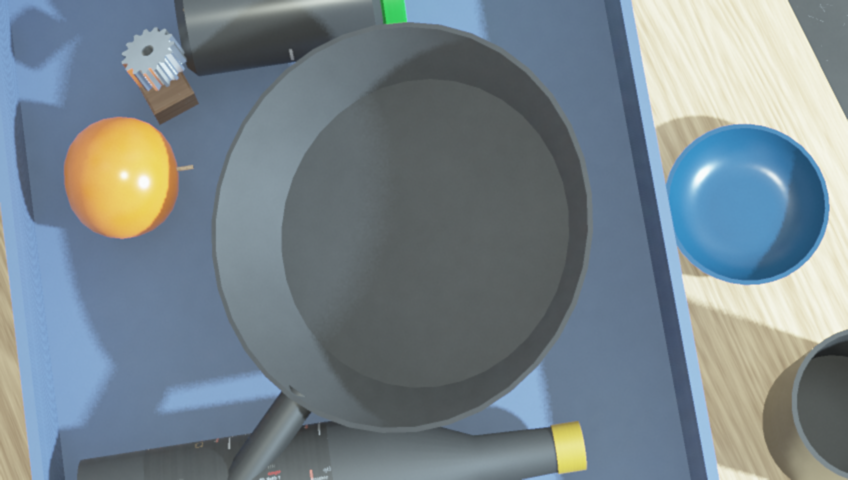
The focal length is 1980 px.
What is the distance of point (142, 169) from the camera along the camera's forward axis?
120.3 centimetres

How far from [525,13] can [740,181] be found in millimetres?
178

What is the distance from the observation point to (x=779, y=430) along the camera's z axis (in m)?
1.187

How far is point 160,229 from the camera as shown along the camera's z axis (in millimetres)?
1267

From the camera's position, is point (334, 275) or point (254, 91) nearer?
point (334, 275)

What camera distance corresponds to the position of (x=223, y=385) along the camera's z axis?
1247 mm

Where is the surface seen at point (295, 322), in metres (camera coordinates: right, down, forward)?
(-0.078, 0.050, 1.205)

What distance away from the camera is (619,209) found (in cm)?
126.8

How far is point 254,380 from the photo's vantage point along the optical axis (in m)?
1.248

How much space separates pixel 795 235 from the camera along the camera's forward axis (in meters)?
1.259

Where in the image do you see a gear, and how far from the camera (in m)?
(153,59), 1.215 m

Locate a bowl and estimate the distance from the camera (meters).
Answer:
[747,204], 1.267 meters

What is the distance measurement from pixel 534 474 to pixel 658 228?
168 millimetres

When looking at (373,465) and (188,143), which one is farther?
(188,143)

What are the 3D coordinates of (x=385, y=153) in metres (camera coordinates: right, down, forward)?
(-0.023, -0.052, 1.199)

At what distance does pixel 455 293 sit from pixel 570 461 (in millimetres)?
123

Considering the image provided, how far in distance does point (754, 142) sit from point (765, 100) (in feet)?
0.117

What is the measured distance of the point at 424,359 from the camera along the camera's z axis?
1177 millimetres
